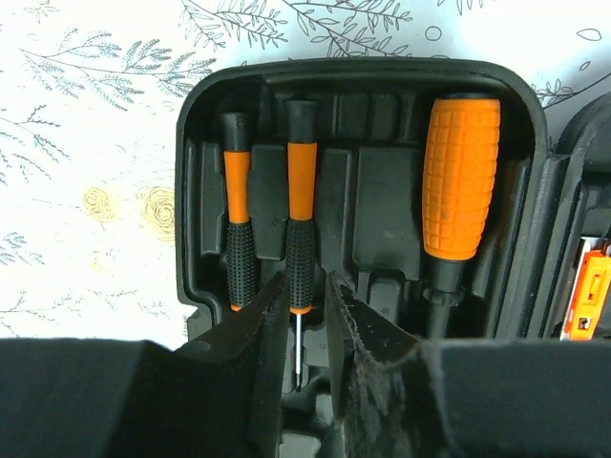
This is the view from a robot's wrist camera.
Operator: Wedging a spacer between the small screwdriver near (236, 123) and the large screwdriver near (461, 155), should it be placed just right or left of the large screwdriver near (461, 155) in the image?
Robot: left
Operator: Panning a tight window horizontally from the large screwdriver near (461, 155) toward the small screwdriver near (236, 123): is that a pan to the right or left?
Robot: left
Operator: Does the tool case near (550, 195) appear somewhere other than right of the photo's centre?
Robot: no
